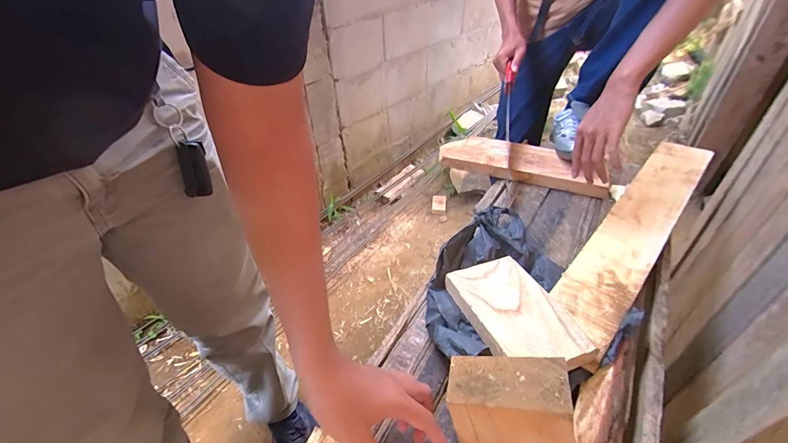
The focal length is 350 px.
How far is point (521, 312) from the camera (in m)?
0.47
